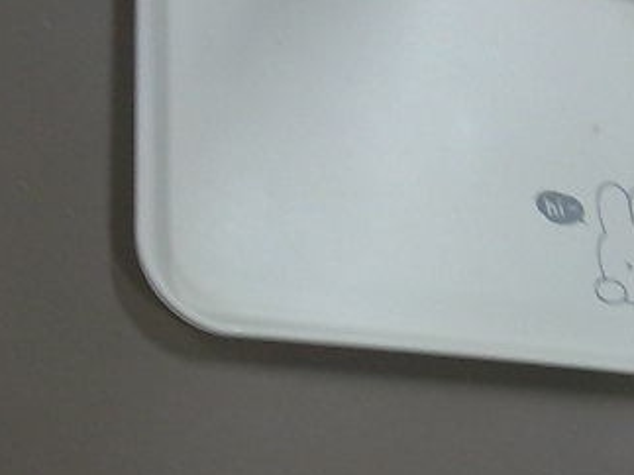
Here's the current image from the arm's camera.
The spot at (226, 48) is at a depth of 37.9 cm.
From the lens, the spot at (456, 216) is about 40.0 cm away.
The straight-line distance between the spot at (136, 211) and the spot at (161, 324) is 4.2 cm.
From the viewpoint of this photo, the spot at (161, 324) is 32.4 cm away.
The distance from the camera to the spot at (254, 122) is 37.2 cm.
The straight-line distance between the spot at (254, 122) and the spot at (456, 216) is 9.8 cm.
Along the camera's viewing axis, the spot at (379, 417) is 34.9 cm out.
